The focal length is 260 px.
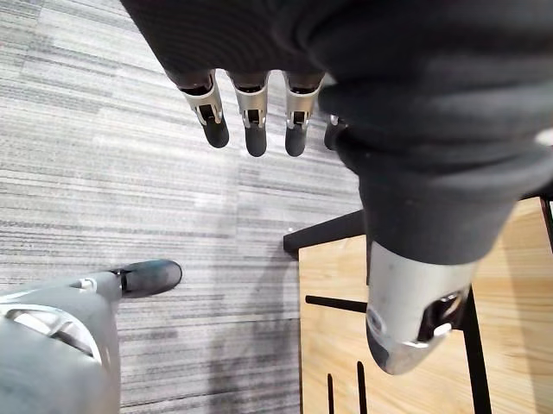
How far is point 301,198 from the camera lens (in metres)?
0.782

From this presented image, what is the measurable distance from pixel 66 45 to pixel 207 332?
2.638ft

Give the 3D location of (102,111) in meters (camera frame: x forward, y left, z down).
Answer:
(0.648, 0.449, -0.256)

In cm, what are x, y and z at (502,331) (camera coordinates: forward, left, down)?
(24.7, -20.7, 11.1)

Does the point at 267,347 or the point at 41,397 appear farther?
the point at 267,347

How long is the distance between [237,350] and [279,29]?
2.248 ft

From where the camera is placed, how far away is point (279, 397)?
63.6 cm

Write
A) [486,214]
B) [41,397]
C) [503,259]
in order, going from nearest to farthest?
[486,214], [41,397], [503,259]

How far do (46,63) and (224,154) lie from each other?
472mm

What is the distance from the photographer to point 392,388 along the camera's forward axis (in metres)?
0.359

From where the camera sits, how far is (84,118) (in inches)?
24.81

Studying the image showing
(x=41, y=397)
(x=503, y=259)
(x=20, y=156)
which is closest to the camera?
(x=41, y=397)

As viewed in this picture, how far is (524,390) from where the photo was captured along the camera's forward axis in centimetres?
22.6

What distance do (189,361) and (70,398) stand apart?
1.609ft

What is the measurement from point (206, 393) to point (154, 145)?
1.989ft

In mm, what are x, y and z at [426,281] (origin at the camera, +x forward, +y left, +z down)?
(66, -36, 17)

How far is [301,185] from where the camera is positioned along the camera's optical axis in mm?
793

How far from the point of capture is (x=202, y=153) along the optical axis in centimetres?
71.1

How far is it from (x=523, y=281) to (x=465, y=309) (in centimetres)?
6.6

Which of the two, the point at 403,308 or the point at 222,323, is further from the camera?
the point at 222,323

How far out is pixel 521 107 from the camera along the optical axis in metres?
0.044

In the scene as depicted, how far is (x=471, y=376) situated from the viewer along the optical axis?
0.270 meters

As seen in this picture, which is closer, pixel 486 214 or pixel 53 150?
pixel 486 214
